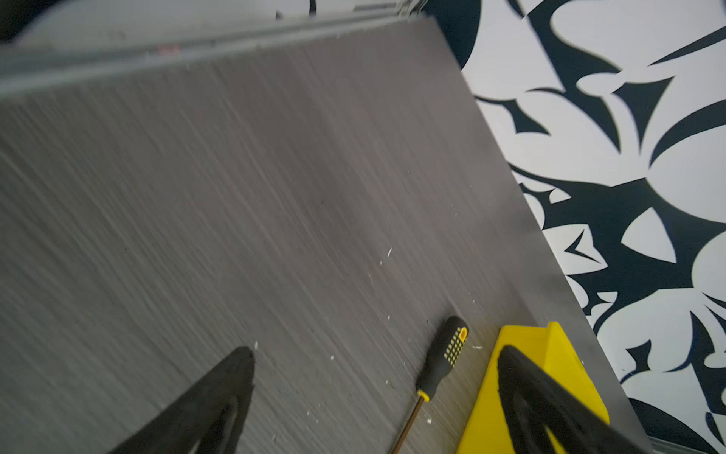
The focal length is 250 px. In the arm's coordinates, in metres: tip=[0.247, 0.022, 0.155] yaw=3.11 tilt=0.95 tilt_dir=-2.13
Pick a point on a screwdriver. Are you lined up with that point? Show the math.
Screwdriver: pixel (443, 360)
Where the gripper would land if lowered straight down: (260, 337)
Error right in the picture ~ 0.192 m
Error up in the picture ~ -0.031 m
Picture right, in the arm's axes = (cos(yaw), sin(yaw)) = (cos(3.11), sin(3.11)) = (-1.000, 0.032)
Picture up, in the arm's axes = (-sin(yaw), cos(yaw)) = (-0.032, -1.000)
Move = error right * picture right + error up * picture up = 0.192 * (-1.000, 0.032) + (-0.031) * (-0.032, -1.000) = (-0.191, 0.037) m
Target = tip + move = (0.247, 0.022) + (-0.191, 0.037) = (0.056, 0.059) m
Distance to move = sqrt((-0.191)**2 + 0.037**2) = 0.195 m
Lined up (within 0.02 m)? 0.195 >= 0.02, so no
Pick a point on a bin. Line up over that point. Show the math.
Bin: pixel (486, 409)
Where the gripper would land if lowered straight down: (260, 337)
Error right in the picture ~ 0.270 m
Error up in the picture ~ -0.090 m
Picture right, in the arm's axes = (cos(yaw), sin(yaw)) = (cos(3.11), sin(3.11)) = (-1.000, 0.032)
Picture up, in the arm's axes = (-sin(yaw), cos(yaw)) = (-0.032, -1.000)
Move = error right * picture right + error up * picture up = 0.270 * (-1.000, 0.032) + (-0.090) * (-0.032, -1.000) = (-0.267, 0.099) m
Target = tip + move = (0.247, 0.022) + (-0.267, 0.099) = (-0.020, 0.121) m
Distance to move = sqrt((-0.267)**2 + 0.099**2) = 0.285 m
Already lined up (within 0.02 m)? 0.285 >= 0.02, so no
